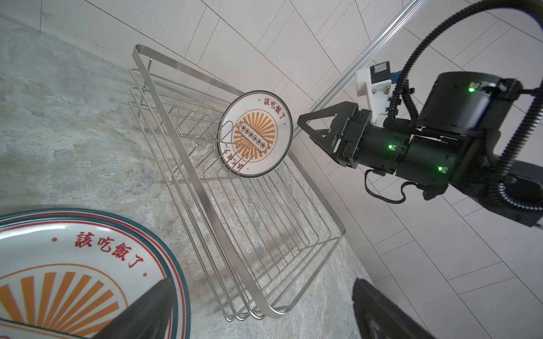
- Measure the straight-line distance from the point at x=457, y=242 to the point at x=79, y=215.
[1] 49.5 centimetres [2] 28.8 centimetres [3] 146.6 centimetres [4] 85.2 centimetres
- [4] 85.2 centimetres
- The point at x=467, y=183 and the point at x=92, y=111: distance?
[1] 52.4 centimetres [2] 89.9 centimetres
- [1] 52.4 centimetres
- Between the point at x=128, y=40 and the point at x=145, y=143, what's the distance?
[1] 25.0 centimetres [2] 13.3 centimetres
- [1] 25.0 centimetres
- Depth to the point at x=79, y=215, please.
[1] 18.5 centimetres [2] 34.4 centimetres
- [1] 18.5 centimetres
